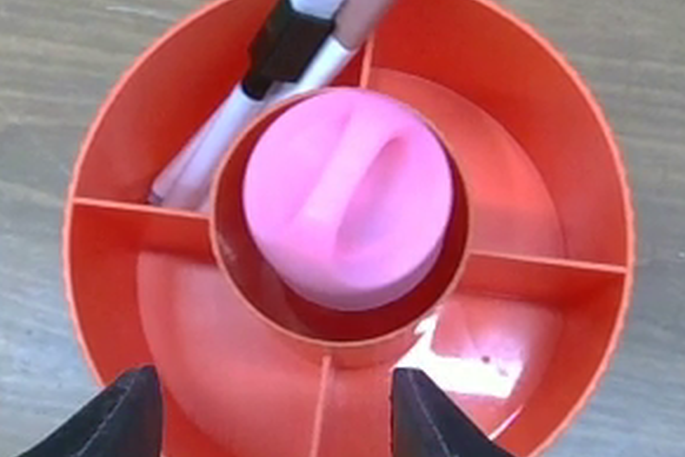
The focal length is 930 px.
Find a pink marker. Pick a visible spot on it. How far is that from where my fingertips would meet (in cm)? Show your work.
Where the fingertips would meet: pixel (272, 391), depth ≈ 14.9 cm
Pink marker: pixel (351, 199), depth ≈ 17.7 cm
Ahead = object depth - fingertip depth = 17.7 - 14.9 = 2.8 cm
Right of the fingertips ≈ 1.4 cm
Down from the fingertips ≈ -3.3 cm
Distance = sqrt(ahead^2 + right^2 + down^2) = sqrt(2.8^2 + 1.4^2 + (-3.3)^2) = 4.5 cm
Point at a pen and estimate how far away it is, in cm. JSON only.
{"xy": [286, 64], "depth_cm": 25.1}
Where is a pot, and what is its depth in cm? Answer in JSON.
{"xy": [116, 300], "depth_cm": 26.9}
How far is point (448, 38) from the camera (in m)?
0.277
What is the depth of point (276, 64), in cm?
25.1
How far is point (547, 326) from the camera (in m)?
0.293
